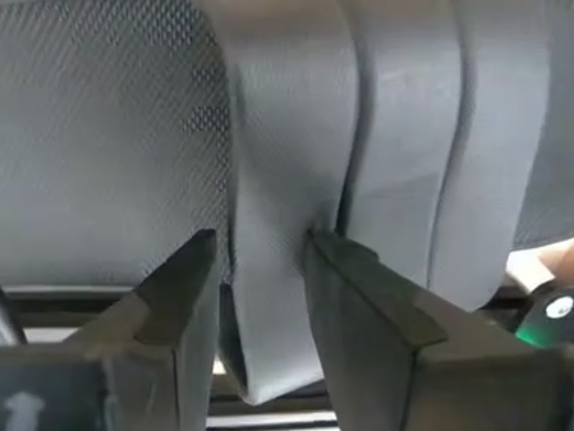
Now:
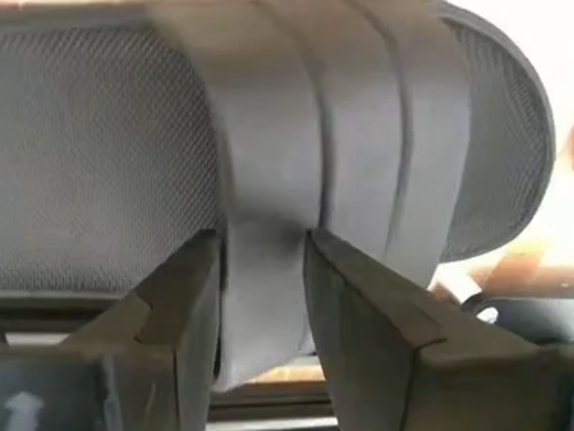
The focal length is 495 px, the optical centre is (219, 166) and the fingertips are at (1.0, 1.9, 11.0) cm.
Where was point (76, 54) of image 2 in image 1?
[91, 23]
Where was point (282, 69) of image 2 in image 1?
[321, 33]
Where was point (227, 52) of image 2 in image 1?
[257, 16]
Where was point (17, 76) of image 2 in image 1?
[27, 52]
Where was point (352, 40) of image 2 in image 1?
out of view
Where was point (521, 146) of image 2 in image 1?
out of view
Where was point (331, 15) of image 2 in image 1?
out of view
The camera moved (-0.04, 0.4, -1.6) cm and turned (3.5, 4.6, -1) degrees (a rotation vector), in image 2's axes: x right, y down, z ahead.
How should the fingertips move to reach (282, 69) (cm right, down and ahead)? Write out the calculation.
Same point in image 1: (321, 33)
Lens distortion: small
Without the rotation = (321, 33) rotated by (-3.5, -4.6, 1) degrees = (281, 68)
Shift in x = 281 - 282 = -1 px, too small to triangulate
Estimated depth: about 11.4 cm
Right of the camera = (x - centre x) * depth / focal length = (282 - 219) * 11.4 / 495 = 1.5 cm
Down from the camera = (y - centre y) * depth / focal length = (69 - 166) * 11.4 / 495 = -2.2 cm
Offset = (right, down, depth) - fingertips = (1.5, -2.2, 11.4) - (1.0, 1.9, 11.0) = (0.5, -4.1, 0.4) cm
Between the fingers? no
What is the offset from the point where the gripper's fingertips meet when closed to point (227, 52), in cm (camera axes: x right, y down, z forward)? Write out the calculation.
Same point in image 1: (257, 16)
Lens distortion: small
Without the rotation = (257, 16) rotated by (-3.5, -4.6, 1) degrees = (219, 49)
Shift in x = 219 - 227 = -8 px, too small to triangulate
Estimated depth: about 11.6 cm
Right of the camera = (x - centre x) * depth / focal length = (227 - 219) * 11.6 / 495 = 0.2 cm
Down from the camera = (y - centre y) * depth / focal length = (52 - 166) * 11.6 / 495 = -2.7 cm
Offset = (right, down, depth) - fingertips = (0.2, -2.7, 11.6) - (1.0, 1.9, 11.0) = (-0.8, -4.6, 0.6) cm
Between the fingers? no
